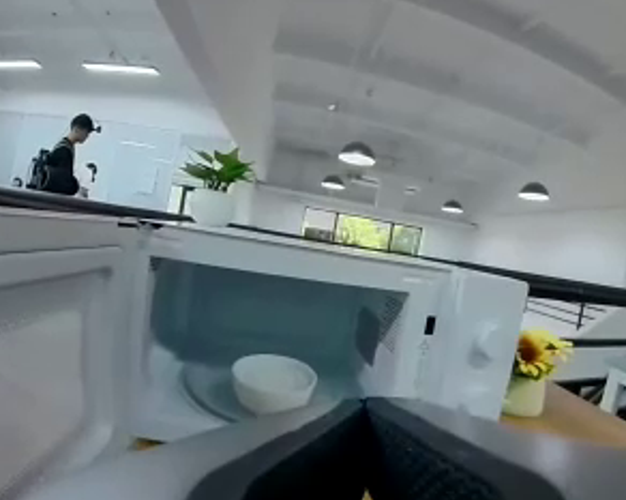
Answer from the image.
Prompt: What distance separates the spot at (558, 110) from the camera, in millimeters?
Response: About 3644 millimeters from the camera.

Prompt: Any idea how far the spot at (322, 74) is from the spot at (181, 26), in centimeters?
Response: That's roughly 279.1 centimeters.

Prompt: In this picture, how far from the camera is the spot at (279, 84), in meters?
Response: 4.573 meters, roughly.

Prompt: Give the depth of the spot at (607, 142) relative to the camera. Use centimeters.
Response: Its depth is about 381.6 centimeters.

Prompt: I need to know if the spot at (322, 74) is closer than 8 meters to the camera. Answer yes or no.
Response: Yes.

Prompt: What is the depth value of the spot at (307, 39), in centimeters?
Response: 374.2 centimeters.

